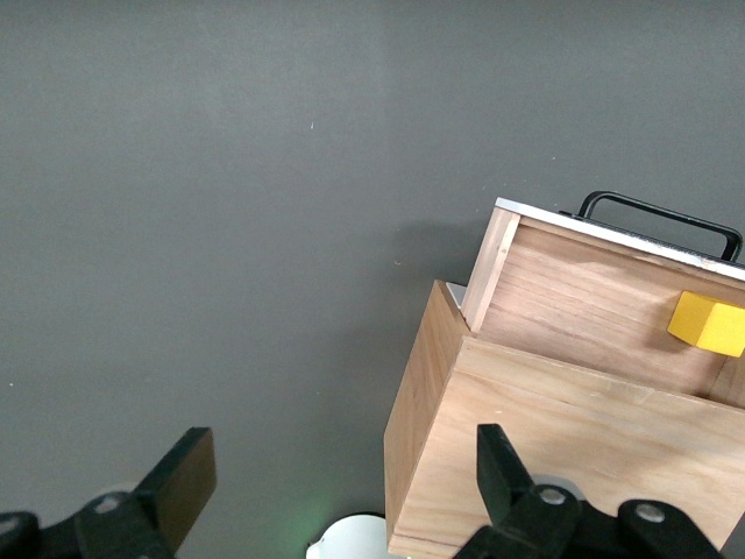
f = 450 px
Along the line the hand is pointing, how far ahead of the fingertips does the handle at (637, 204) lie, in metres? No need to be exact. approx. 0.29 metres
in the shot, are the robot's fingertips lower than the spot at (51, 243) yes
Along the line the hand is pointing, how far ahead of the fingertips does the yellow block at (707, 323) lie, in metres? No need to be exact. approx. 0.28 metres
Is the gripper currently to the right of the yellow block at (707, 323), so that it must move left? no
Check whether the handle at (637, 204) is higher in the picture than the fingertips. yes
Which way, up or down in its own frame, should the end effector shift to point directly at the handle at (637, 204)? up
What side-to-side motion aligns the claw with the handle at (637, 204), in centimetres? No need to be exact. right by 26 centimetres
